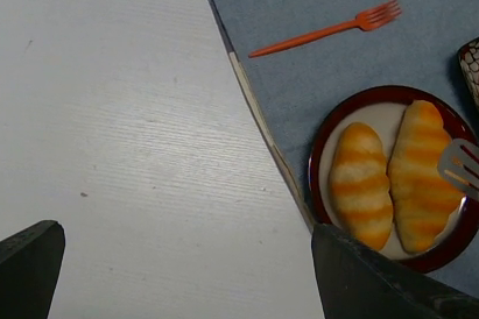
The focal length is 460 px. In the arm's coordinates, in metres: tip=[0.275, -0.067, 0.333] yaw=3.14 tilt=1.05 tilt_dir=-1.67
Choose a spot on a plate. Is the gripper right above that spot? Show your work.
Plate: at (378, 107)
Going straight down, the gripper lands at: (148, 246)
Error right in the image ≈ 0.248 m
Error up in the image ≈ 0.151 m
Image right, in the arm's axes = (cos(yaw), sin(yaw)) = (cos(3.14), sin(3.14)) = (-1.000, 0.002)
Image up, in the arm's axes = (-sin(yaw), cos(yaw)) = (-0.002, -1.000)
Move = error right * image right + error up * image up = 0.248 * (-1.000, 0.002) + 0.151 * (-0.002, -1.000) = (-0.248, -0.151) m
Goal = tip + move = (0.275, -0.067) + (-0.248, -0.151) = (0.027, -0.218) m
Length of the move = sqrt((-0.248)^2 + (-0.151)^2) = 0.290 m
Lined up (within 0.02 m)? 0.290 >= 0.02, so no
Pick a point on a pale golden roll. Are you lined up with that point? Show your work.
Pale golden roll: at (359, 183)
Going straight down, the gripper lands at: (148, 246)
Error right in the image ≈ 0.204 m
Error up in the image ≈ 0.061 m
Image right, in the arm's axes = (cos(yaw), sin(yaw)) = (cos(3.14), sin(3.14)) = (-1.000, 0.002)
Image up, in the arm's axes = (-sin(yaw), cos(yaw)) = (-0.002, -1.000)
Move = error right * image right + error up * image up = 0.204 * (-1.000, 0.002) + 0.061 * (-0.002, -1.000) = (-0.204, -0.061) m
Goal = tip + move = (0.275, -0.067) + (-0.204, -0.061) = (0.071, -0.128) m
Length of the move = sqrt((-0.204)^2 + (-0.061)^2) = 0.213 m
Lined up (within 0.02 m)? 0.213 >= 0.02, so no
